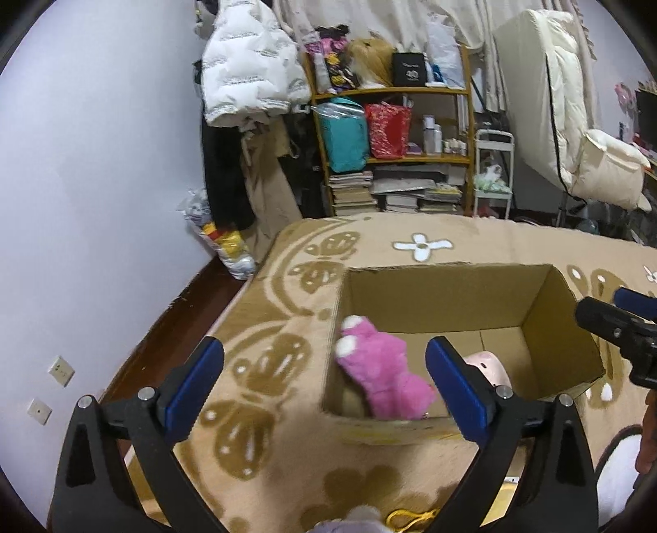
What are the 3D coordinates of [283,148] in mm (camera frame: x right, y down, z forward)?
(-186, -526, 1022)

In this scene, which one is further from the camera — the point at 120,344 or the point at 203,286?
the point at 203,286

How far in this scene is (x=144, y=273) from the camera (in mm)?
849

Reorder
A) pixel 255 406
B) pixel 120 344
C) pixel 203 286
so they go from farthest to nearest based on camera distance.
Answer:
1. pixel 203 286
2. pixel 120 344
3. pixel 255 406

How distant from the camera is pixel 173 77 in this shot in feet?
2.451

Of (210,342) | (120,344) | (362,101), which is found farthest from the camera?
(362,101)

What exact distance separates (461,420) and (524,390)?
0.235 meters

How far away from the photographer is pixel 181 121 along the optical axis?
871 mm

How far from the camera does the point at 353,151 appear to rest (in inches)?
38.97

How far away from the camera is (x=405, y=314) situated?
0.891ft

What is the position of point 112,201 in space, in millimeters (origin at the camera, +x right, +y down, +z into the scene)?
(-780, -245, 661)

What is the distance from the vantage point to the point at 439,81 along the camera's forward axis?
776 millimetres

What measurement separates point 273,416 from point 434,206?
1.157 meters

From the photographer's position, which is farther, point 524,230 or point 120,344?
point 120,344

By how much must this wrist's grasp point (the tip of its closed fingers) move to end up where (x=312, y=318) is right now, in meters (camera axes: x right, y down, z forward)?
(-0.018, 0.038, 0.225)

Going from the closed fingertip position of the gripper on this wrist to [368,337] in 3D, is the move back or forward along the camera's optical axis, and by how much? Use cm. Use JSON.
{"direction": "forward", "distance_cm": 7.6}

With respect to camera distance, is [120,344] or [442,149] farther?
[442,149]

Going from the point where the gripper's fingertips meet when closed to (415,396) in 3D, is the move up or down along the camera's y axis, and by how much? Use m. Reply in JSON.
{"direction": "down", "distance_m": 0.072}

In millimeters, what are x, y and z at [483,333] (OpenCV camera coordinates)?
(202, 84, 269)

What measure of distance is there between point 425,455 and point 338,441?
0.291ft

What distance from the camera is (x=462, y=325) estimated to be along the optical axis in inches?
10.69

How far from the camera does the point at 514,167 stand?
1034mm

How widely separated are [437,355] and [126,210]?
1058 mm

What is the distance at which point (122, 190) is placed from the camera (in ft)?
2.272

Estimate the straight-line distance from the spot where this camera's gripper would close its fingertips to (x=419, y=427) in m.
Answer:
0.096

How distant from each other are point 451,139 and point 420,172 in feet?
0.827

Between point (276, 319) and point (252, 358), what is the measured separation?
0.244ft
